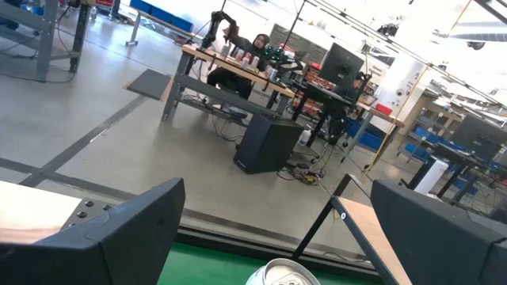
Operator: To center the canned beverage at pixel <282, 272> on the gripper's axis, what sideways and vertical motion is required in cm?
Robot: 2.7 centimetres right / 23.7 centimetres down
Operator: how far in front of the tool tip is the canned beverage at pixel <282, 272>, along the approach
(in cm)
Robot: 18.1 centimetres
